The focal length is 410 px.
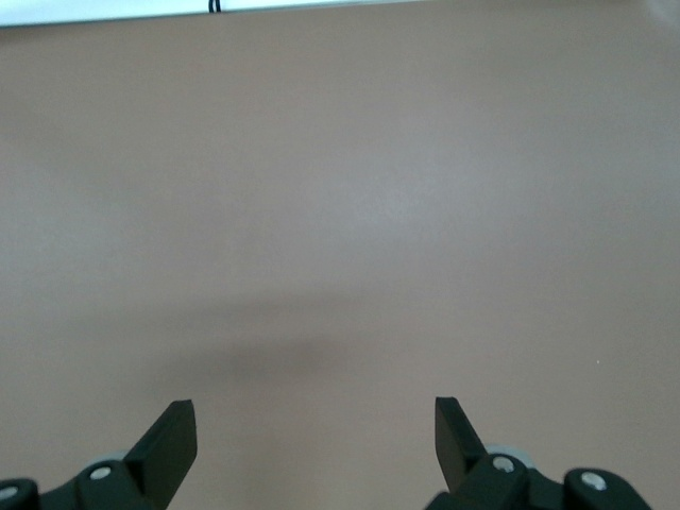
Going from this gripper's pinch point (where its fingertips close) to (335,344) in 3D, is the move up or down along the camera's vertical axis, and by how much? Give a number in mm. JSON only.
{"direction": "down", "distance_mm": 78}

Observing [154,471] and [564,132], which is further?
[564,132]

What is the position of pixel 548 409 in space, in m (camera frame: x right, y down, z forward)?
(0.325, 0.241, 0.643)

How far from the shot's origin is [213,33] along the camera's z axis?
62.6cm

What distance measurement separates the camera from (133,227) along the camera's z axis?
63.9 cm

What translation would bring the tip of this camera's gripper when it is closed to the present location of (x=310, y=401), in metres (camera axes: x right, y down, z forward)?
(-0.040, 0.168, 0.484)

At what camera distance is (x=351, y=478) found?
2.141 feet

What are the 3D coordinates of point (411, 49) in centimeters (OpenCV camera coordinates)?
(10.5, -31.6, 62.3)

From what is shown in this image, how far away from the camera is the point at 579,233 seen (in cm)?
63.1

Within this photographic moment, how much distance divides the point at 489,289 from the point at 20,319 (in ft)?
2.430

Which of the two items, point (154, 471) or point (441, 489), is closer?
point (154, 471)

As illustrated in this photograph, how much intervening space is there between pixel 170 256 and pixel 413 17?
0.525 metres

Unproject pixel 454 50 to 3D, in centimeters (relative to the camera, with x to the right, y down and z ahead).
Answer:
(17.0, -31.4, 62.3)

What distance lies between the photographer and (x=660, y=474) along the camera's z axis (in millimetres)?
645

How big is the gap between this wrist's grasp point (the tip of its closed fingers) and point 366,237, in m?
0.483

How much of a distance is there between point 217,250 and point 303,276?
140 millimetres

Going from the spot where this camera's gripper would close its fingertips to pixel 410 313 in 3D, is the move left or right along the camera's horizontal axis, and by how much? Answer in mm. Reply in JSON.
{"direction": "right", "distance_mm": 116}

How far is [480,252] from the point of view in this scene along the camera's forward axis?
634 millimetres

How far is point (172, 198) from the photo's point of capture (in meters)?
0.637

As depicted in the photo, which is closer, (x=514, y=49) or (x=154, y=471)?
(x=154, y=471)

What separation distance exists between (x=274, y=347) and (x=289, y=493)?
0.782 ft

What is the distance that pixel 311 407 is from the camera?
25.51 inches

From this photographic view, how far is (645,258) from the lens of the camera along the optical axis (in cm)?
63.2

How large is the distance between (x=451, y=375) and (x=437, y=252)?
19.5cm

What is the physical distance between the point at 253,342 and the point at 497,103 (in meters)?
0.528
